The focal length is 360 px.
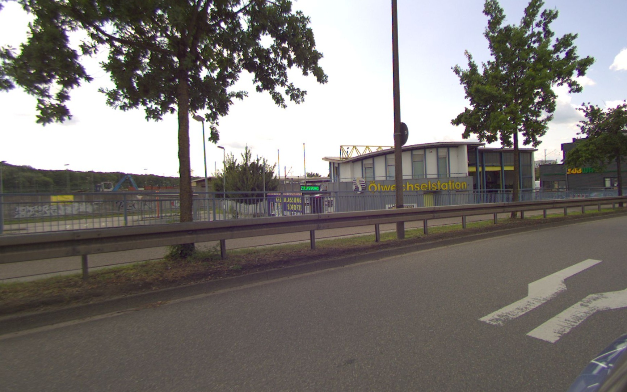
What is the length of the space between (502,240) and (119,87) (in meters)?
9.44

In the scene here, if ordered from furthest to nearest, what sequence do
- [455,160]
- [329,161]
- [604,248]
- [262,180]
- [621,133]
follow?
[329,161], [455,160], [262,180], [621,133], [604,248]

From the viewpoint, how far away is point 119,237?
4834 millimetres

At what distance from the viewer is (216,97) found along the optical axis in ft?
23.4

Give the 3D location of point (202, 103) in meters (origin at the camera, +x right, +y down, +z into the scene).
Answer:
(-2.21, -1.77, 7.11)

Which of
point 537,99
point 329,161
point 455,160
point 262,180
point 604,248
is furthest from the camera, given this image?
point 329,161

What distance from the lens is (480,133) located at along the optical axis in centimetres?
1419

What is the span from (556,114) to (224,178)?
28.1 meters

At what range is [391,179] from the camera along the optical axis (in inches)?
1239

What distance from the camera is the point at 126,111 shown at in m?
6.01

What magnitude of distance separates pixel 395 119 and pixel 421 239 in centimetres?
295

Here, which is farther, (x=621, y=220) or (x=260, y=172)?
(x=260, y=172)

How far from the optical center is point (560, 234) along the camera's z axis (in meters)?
10.5

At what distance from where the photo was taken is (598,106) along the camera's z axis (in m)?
21.1

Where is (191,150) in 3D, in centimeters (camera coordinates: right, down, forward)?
(-209, -75, 613)

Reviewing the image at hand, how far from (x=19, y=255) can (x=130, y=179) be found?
7449 centimetres

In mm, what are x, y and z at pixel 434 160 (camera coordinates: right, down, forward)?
(10891, -3095, 32270)

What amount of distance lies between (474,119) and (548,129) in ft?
8.85

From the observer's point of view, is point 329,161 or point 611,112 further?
point 329,161

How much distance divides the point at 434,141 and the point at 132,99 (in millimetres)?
29134

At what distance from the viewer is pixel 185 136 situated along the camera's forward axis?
6.00m

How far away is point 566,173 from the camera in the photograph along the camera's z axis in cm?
4891
